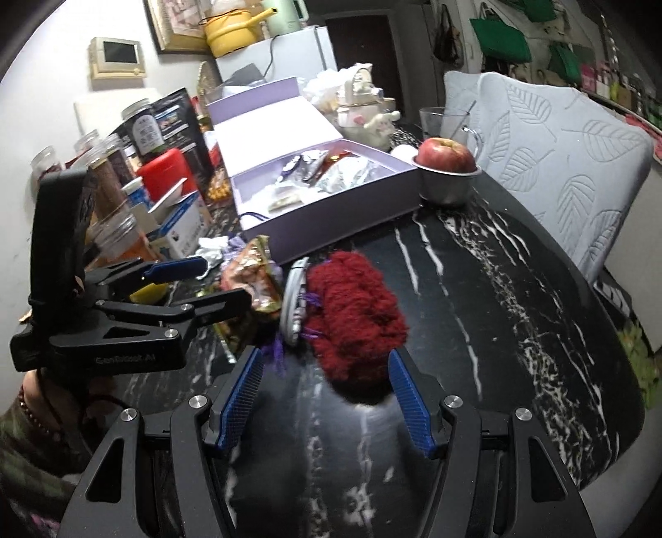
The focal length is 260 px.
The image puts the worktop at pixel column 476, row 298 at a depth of 20 cm.
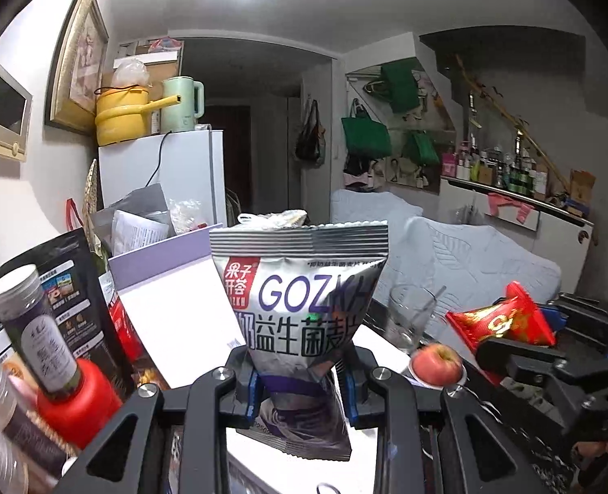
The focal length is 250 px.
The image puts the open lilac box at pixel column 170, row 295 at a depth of 34 cm.
